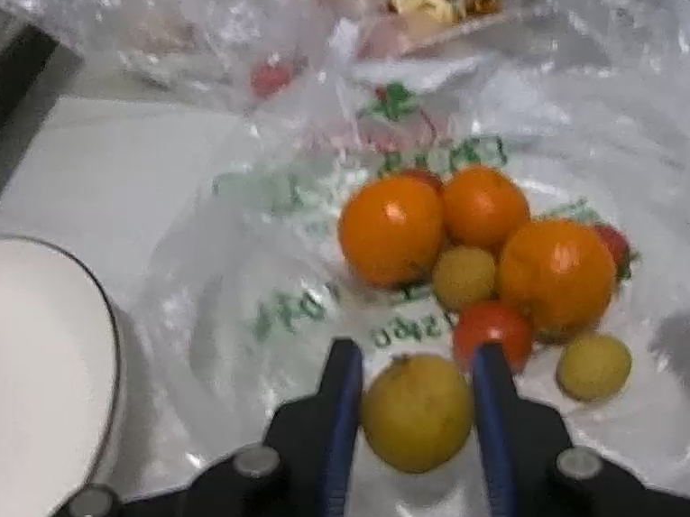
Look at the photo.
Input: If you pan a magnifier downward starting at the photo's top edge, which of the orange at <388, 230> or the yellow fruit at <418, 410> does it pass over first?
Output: The orange
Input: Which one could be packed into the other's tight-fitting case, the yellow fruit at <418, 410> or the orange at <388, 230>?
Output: The yellow fruit
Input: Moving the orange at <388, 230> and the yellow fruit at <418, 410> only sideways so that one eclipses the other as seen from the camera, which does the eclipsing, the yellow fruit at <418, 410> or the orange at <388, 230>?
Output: The yellow fruit
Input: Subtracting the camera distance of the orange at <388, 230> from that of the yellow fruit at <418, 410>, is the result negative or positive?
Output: Negative
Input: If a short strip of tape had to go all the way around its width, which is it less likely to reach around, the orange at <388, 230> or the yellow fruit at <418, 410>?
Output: The orange
